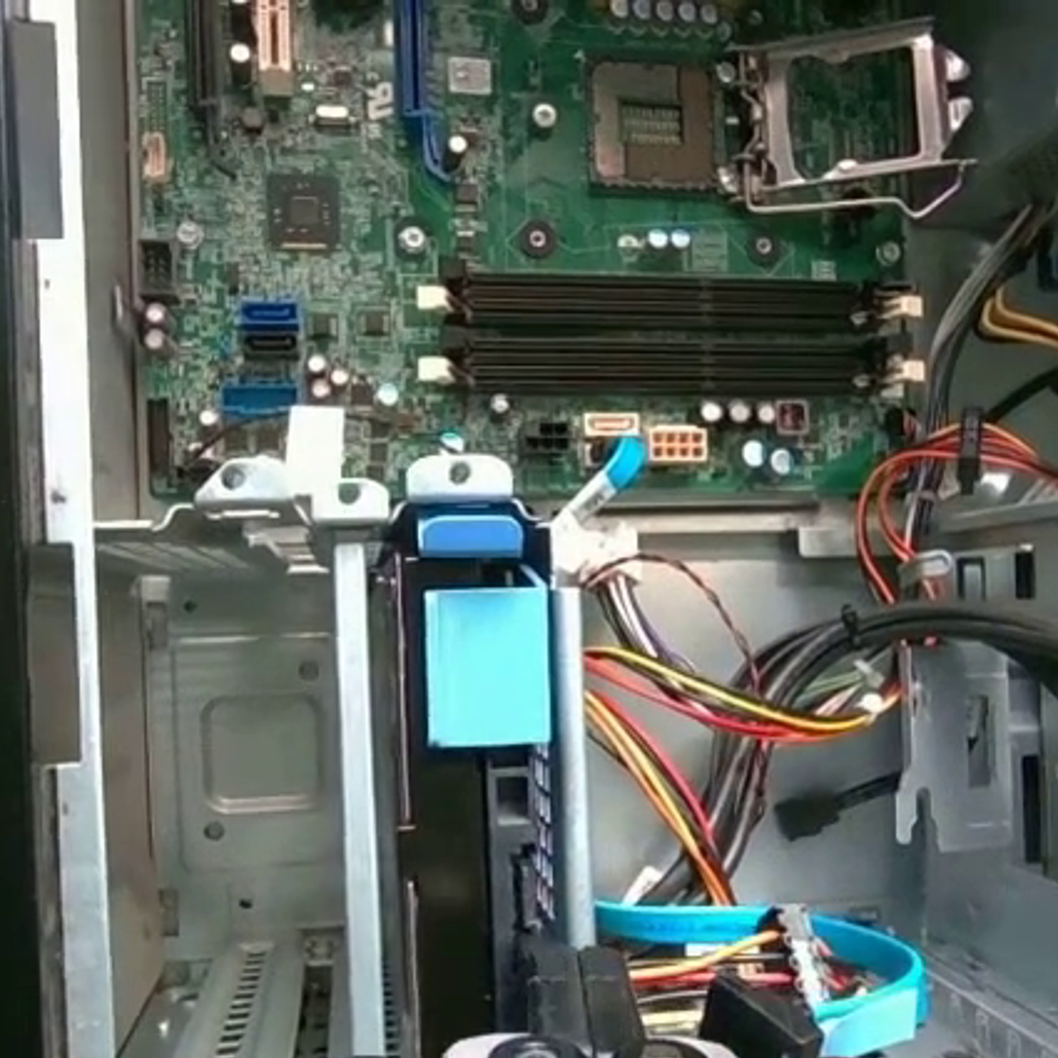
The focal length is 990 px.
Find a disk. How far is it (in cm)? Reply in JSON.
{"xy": [464, 870], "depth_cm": 16.4}
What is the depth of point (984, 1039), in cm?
24.3
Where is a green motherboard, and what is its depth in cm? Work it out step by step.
Pixel: (543, 222)
Opposite edges: (140, 250), (902, 250)
Apparent size = 902 − 140 = 762 px
Physical size ≈ 23.8 cm
Distance from the camera = focal length × physical size ÷ apparent size = 990 × 23.8 ÷ 762 = 30.9 cm
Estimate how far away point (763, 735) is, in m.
0.252
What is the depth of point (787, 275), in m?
0.317
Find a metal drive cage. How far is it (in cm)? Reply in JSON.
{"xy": [217, 750], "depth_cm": 30.2}
